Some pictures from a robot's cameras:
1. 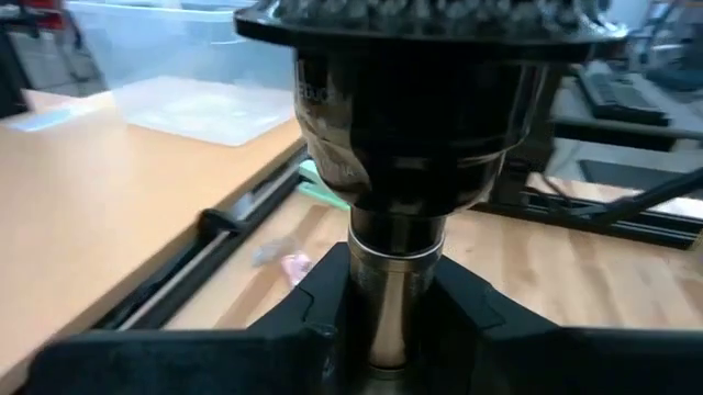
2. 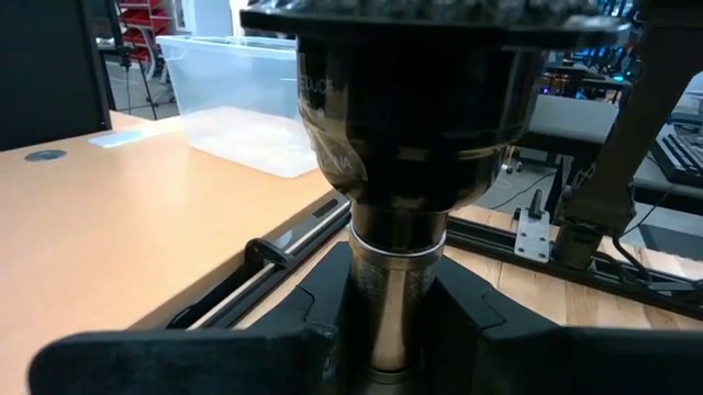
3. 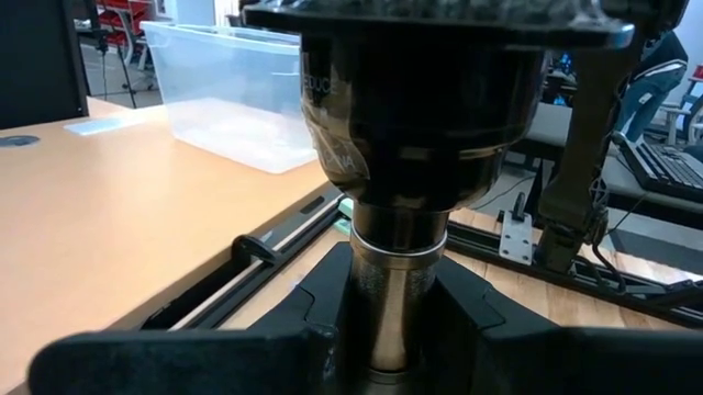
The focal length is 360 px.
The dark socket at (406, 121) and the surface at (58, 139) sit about 29 in from each other.
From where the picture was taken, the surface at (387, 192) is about 3 in away.
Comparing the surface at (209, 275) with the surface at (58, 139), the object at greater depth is the surface at (58, 139).
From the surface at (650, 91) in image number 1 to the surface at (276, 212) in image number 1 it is 44 in.
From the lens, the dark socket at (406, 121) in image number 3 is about 2 in away.
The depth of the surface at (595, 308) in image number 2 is 17 in.
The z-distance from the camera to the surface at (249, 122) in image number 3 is 21 in.
